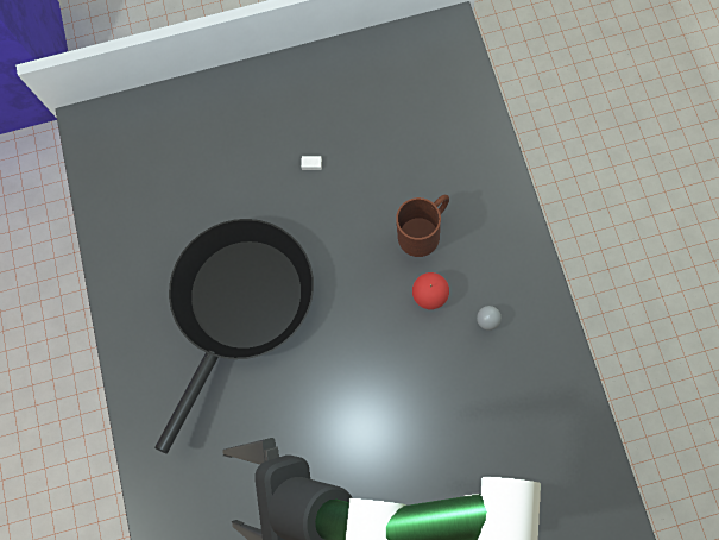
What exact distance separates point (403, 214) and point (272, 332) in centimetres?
29.3

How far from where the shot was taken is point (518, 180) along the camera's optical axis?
4.874 feet

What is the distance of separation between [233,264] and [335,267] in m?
0.175

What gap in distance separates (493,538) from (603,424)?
2.171 ft

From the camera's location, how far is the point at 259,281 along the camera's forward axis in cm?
146.3

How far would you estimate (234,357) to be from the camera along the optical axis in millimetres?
1388

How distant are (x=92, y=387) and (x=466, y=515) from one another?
157.0 cm

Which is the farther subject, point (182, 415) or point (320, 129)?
point (320, 129)

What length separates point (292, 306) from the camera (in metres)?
1.447

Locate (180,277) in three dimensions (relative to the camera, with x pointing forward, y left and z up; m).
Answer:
(1.446, 0.299, -0.013)

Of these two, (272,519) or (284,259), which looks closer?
(272,519)

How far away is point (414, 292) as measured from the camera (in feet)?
4.593

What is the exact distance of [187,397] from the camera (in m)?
1.359

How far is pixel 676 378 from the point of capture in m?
2.047

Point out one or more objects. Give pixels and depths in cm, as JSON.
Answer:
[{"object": "ball", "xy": [489, 318], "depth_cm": 138.0}, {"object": "mug", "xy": [420, 225], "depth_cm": 147.1}, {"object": "pan", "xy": [237, 299], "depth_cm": 145.7}]

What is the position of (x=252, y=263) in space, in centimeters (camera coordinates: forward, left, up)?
(147.3, 18.2, 1.1)

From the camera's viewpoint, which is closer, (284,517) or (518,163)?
(284,517)

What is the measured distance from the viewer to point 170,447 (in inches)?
52.73
